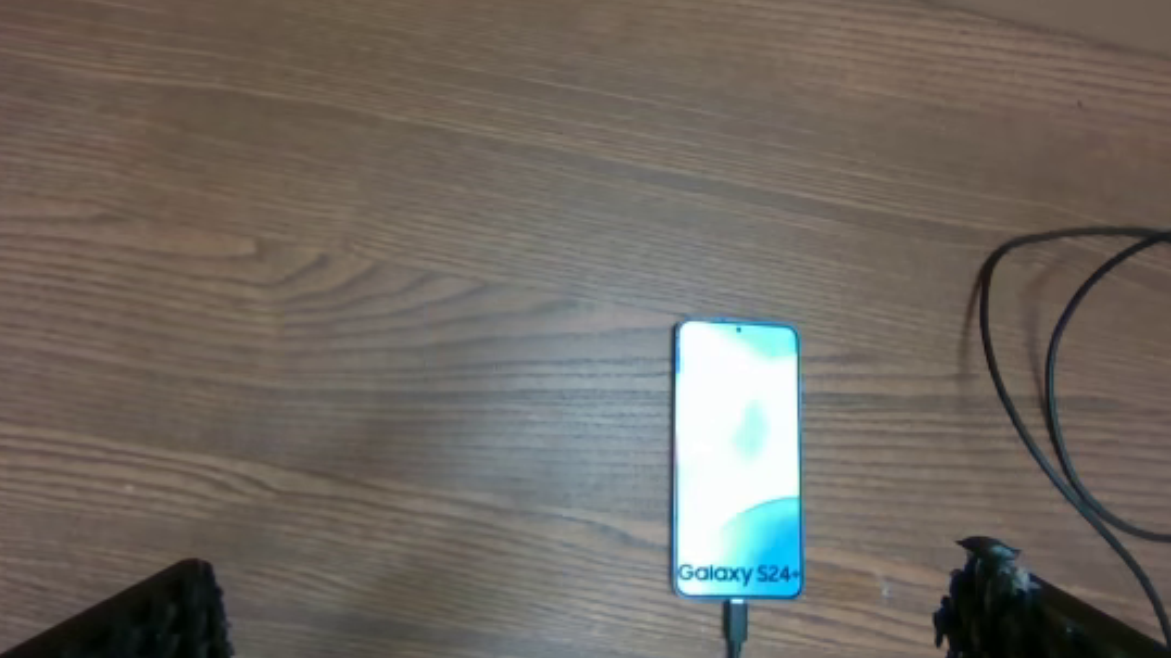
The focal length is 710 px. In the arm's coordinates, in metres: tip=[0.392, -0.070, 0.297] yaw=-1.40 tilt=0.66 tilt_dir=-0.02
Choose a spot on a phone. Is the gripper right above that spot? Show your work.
Phone: at (739, 509)
Going straight down, the gripper lands at: (479, 511)
Gap right in the image ≈ 0.146 m
Gap up in the image ≈ 0.002 m
Image right, in the arm's axes = (cos(yaw), sin(yaw)) = (cos(-1.40), sin(-1.40)) = (0.170, -0.985)
Image up, in the arm's axes = (-sin(yaw), cos(yaw)) = (0.985, 0.170)
Move = gap right * image right + gap up * image up = 0.146 * (0.170, -0.985) + 0.002 * (0.985, 0.170) = (0.027, -0.143) m
Goal = tip + move = (0.392, -0.070) + (0.027, -0.143) = (0.419, -0.213) m
Length of the move = sqrt(0.027^2 + (-0.143)^2) = 0.146 m
Lined up (within 0.02 m)? 0.146 >= 0.02, so no
